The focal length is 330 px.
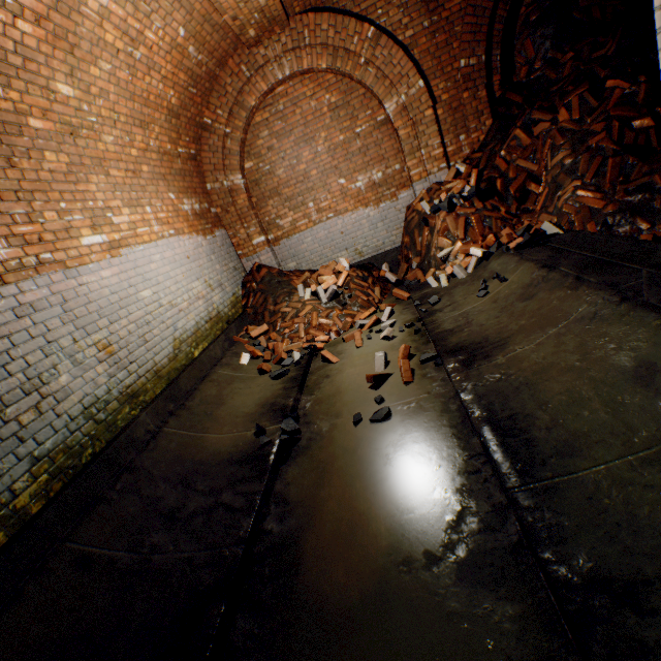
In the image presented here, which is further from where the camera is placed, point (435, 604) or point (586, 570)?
point (435, 604)

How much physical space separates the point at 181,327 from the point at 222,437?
1.90m

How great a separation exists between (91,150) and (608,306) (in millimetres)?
5337

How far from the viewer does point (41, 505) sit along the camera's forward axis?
244cm

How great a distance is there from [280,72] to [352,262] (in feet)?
12.1

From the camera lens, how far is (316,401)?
12.3ft

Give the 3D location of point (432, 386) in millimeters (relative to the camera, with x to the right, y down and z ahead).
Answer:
(969, 536, 3146)

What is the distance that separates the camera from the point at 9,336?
8.49 feet

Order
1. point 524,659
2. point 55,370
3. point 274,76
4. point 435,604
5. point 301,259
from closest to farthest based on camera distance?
point 524,659 < point 435,604 < point 55,370 < point 274,76 < point 301,259

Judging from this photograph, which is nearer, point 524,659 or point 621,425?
point 524,659

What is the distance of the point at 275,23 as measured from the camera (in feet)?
17.3

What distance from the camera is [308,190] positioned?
6.90m

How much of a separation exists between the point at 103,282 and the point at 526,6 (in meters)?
7.78

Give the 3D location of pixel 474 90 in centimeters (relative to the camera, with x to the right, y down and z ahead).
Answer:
(247, -411, 566)

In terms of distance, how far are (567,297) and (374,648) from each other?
286 cm

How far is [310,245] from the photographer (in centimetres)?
732

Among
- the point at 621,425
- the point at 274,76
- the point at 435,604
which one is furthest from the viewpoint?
the point at 274,76

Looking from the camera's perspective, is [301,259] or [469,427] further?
[301,259]

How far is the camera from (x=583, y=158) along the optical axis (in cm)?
424

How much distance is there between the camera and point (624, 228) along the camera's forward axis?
3.67 m

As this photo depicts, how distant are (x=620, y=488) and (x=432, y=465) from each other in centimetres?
102

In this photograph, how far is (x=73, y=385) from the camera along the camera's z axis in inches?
116

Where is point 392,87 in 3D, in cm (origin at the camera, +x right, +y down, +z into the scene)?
(110, -429, 583)
